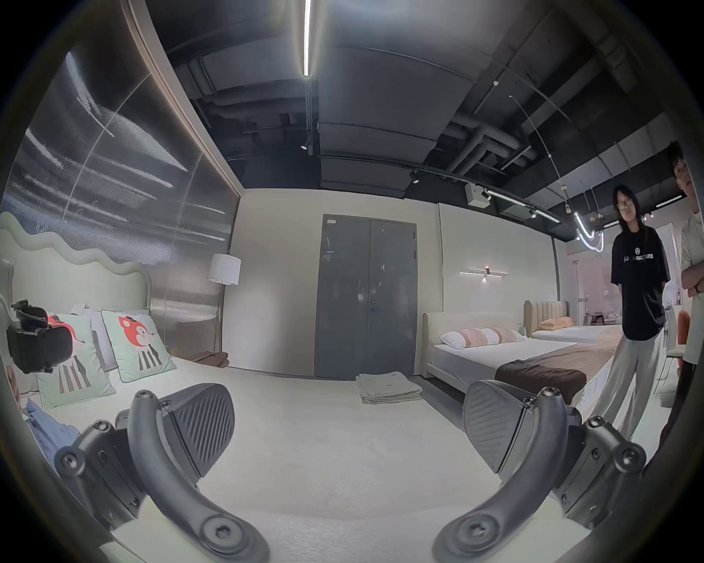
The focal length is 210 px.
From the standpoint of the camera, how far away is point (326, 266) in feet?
9.411

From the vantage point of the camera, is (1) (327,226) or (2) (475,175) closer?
(1) (327,226)

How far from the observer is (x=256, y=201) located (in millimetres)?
2876

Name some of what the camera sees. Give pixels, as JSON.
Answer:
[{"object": "blue garment", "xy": [50, 431]}]

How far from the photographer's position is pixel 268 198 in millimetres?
2902

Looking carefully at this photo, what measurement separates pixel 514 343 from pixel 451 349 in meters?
1.009

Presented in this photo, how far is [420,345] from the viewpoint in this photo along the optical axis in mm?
2865

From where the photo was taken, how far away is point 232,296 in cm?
263.9

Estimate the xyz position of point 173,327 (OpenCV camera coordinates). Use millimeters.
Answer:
(-1723, 429, 1492)

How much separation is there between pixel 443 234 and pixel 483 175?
6.223 ft

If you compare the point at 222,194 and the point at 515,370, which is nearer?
the point at 515,370

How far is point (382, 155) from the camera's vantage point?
7.302 feet

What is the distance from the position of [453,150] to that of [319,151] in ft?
7.628

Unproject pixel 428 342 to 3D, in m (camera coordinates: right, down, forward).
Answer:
(1.051, 0.830, 2.686)

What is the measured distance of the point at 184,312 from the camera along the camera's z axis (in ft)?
5.582

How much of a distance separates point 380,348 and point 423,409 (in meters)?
2.050

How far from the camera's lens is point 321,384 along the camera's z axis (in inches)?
43.30

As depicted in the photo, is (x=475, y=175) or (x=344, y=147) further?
(x=475, y=175)
